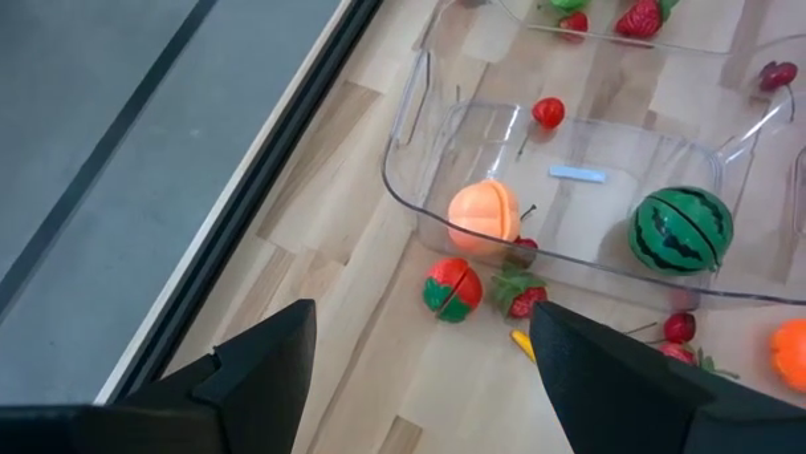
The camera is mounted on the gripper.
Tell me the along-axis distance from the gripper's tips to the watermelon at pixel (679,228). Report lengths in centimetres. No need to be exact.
About 17 centimeters.
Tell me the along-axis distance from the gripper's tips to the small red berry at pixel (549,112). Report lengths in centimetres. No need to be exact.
About 28 centimeters.
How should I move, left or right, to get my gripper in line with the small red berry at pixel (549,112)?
Easy: right.
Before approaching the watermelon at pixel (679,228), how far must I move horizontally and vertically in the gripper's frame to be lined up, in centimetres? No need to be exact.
Go 18 centimeters right and 3 centimeters down.
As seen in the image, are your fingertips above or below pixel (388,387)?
The fingertips appear above pixel (388,387) in the image.
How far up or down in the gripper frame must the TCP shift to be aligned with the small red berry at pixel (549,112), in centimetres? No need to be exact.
Move 4 centimeters up.
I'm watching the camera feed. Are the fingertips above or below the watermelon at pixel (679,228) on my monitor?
In the 2D image, the fingertips are below the watermelon at pixel (679,228).
